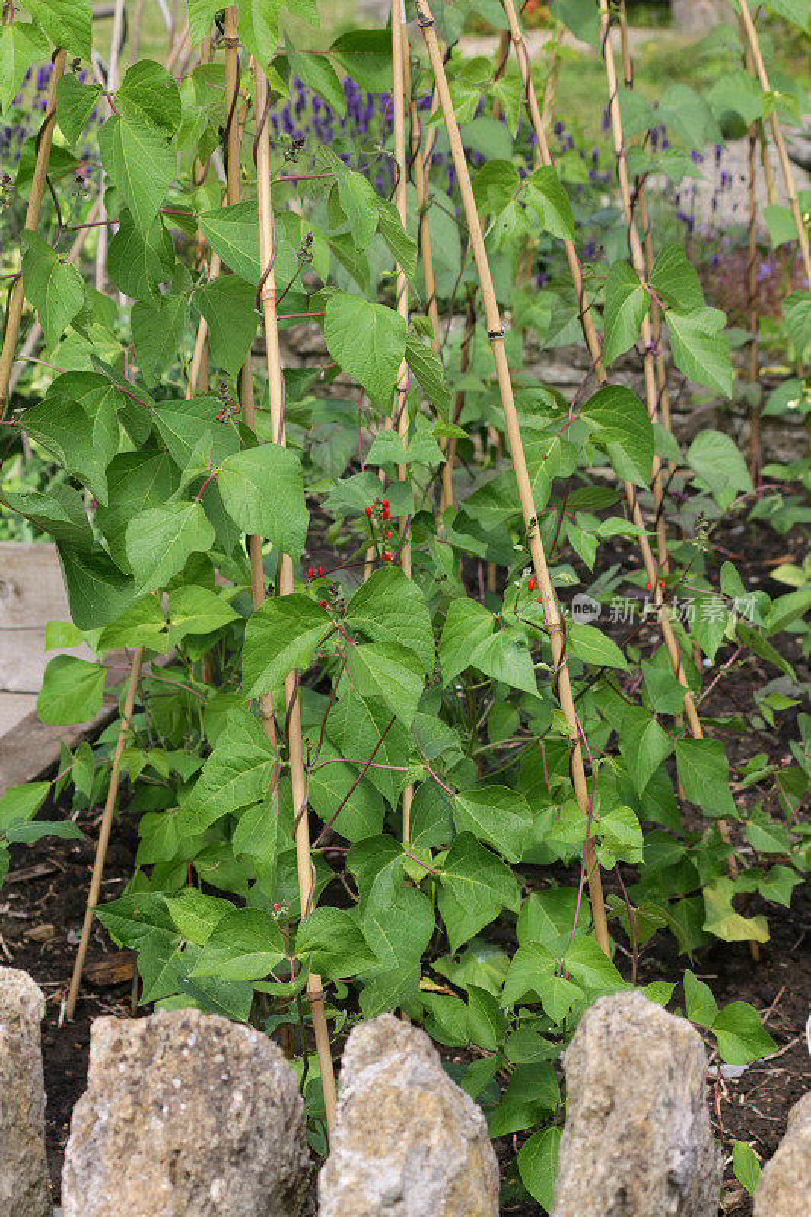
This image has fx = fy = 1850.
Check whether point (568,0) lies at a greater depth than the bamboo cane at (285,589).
Yep
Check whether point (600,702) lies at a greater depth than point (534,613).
Yep
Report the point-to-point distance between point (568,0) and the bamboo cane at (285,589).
3.6ft
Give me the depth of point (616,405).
7.6ft
